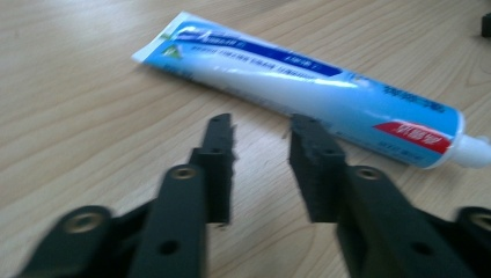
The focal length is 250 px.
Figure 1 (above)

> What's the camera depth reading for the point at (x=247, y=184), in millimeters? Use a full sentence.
Along the camera's viewing axis, the point at (x=247, y=184) is 140 mm out.
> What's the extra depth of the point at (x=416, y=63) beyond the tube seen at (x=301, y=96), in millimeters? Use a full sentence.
Depth-wise, the point at (x=416, y=63) exceeds the tube seen at (x=301, y=96) by 59 mm.
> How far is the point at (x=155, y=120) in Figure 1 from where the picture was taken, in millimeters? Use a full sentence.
The z-distance from the camera to the point at (x=155, y=120) in Figure 1 is 151 mm.
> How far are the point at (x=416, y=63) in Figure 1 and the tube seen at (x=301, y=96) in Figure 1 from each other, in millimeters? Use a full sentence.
Measured point to point, the point at (x=416, y=63) in Figure 1 and the tube seen at (x=301, y=96) in Figure 1 are 128 mm apart.
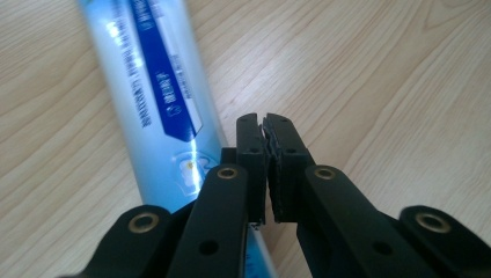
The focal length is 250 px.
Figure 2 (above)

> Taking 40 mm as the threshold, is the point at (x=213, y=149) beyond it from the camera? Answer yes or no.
Yes.
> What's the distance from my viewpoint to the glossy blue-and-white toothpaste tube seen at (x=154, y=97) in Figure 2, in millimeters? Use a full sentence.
Along the camera's viewing axis, the glossy blue-and-white toothpaste tube seen at (x=154, y=97) in Figure 2 is 102 mm out.
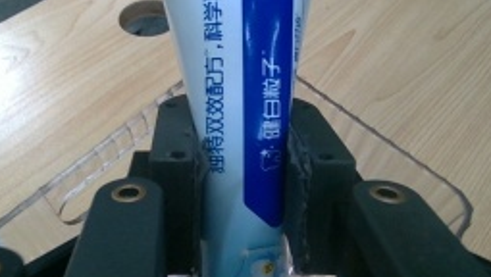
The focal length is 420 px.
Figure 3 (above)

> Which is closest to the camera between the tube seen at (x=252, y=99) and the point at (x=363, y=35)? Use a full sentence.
Out of the tube seen at (x=252, y=99) and the point at (x=363, y=35), closest to the camera is the tube seen at (x=252, y=99).
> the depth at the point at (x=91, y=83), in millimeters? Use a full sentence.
The picture puts the point at (x=91, y=83) at a depth of 283 mm.
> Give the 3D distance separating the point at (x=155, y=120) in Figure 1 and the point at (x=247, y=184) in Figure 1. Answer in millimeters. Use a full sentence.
The direct distance between the point at (x=155, y=120) in Figure 1 and the point at (x=247, y=184) in Figure 1 works out to 67 mm.
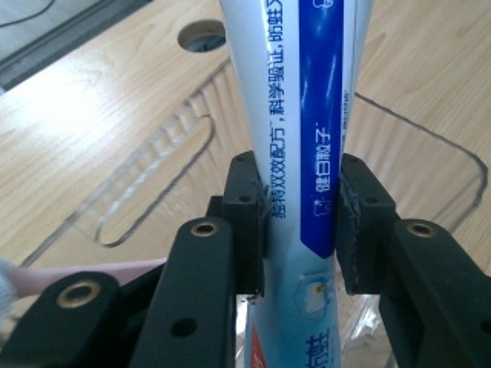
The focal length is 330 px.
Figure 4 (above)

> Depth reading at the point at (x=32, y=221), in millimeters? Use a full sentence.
Seen from the camera, the point at (x=32, y=221) lies at a depth of 226 mm.
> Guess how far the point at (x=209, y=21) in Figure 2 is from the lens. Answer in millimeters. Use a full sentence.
The point at (x=209, y=21) in Figure 2 appears at a camera distance of 145 mm.
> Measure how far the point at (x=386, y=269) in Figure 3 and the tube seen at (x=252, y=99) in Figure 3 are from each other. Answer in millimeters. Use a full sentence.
The actual distance between the point at (x=386, y=269) in Figure 3 and the tube seen at (x=252, y=99) in Figure 3 is close to 40 mm.
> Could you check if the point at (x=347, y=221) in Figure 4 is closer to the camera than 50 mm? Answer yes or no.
No.
